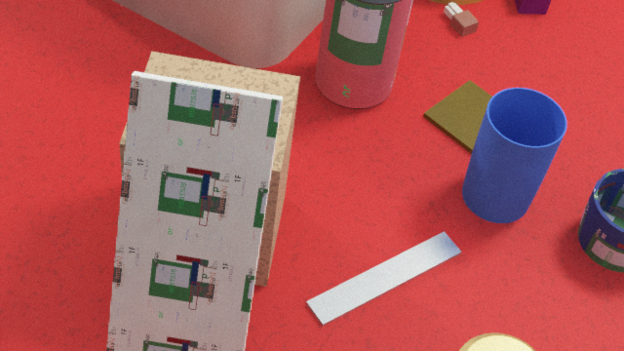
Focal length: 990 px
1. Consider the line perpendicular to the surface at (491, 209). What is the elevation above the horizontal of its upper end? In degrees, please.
3
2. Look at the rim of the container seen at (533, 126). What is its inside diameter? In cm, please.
6
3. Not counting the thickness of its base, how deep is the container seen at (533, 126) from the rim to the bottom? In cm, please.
9
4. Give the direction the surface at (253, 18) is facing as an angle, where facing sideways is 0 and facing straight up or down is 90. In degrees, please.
0
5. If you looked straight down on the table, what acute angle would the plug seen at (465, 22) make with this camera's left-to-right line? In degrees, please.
59
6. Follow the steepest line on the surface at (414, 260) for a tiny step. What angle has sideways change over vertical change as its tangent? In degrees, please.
90
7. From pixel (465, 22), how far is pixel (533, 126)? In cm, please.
17
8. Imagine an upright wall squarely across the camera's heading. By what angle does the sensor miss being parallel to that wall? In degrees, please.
51
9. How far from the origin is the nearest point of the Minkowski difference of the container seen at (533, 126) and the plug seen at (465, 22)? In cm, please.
15
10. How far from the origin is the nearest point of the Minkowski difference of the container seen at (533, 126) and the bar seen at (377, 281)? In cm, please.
3
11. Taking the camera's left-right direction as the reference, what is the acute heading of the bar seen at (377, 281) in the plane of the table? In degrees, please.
33
